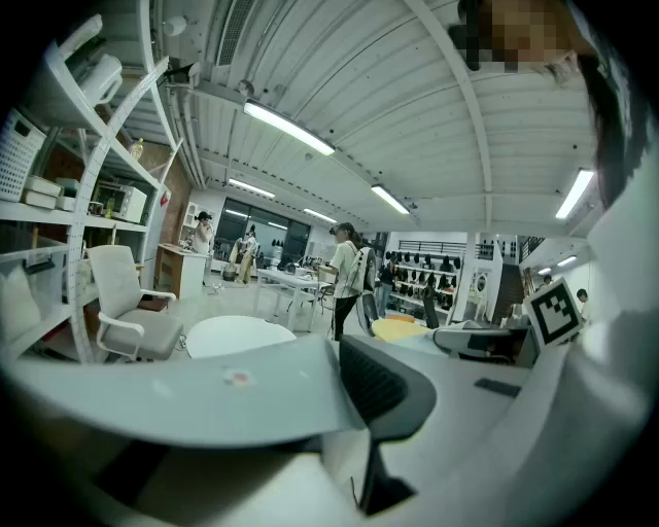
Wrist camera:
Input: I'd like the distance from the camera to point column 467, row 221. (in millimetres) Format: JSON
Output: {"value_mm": 3135}
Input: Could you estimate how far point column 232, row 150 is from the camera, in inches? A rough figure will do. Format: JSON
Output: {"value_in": 97}
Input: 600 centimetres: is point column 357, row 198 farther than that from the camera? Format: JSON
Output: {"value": false}
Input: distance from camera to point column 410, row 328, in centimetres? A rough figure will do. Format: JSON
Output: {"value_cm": 104}
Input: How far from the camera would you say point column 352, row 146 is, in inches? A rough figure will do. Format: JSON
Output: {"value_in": 81}
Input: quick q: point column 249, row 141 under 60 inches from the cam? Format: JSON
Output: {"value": false}
